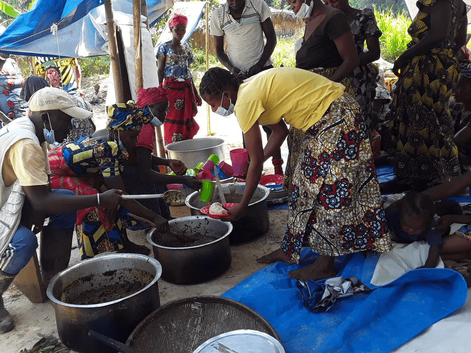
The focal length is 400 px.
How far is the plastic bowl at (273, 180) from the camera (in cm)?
348.8
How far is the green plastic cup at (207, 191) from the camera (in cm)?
284.4
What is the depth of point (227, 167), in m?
3.562
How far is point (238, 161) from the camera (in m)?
3.557
